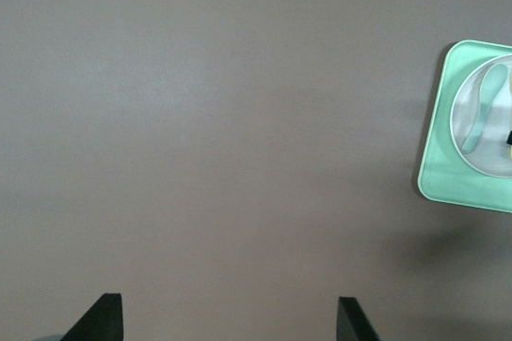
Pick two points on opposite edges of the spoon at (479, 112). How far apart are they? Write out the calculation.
Actual size ~ 15.0 cm
Edge pixels: (461, 152), (501, 64)
Size in the image = sqrt((501 - 461)**2 + (152 - 64)**2) = 97 px
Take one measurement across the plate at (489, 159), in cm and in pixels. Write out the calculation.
Actual size ~ 19.4 cm
Edge pixels: (500, 56), (500, 177)
Size in the image = 177 - 56 = 121 px
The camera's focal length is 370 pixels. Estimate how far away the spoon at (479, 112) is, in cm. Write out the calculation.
Distance = focal length * actual size / size in the image = 370 * 15.0 / 97 = 57.2 cm
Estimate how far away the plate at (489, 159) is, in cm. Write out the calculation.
Distance = focal length * actual size / size in the image = 370 * 19.4 / 121 = 59.3 cm
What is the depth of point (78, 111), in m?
0.620
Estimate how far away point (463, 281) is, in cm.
64.8
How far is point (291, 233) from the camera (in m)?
0.643
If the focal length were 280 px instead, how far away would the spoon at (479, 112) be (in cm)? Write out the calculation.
Distance = focal length * actual size / size in the image = 280 * 15.0 / 97 = 43.3 cm
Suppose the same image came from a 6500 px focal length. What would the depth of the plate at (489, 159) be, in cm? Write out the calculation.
Distance = focal length * actual size / size in the image = 6500 * 19.4 / 121 = 1042.1 cm
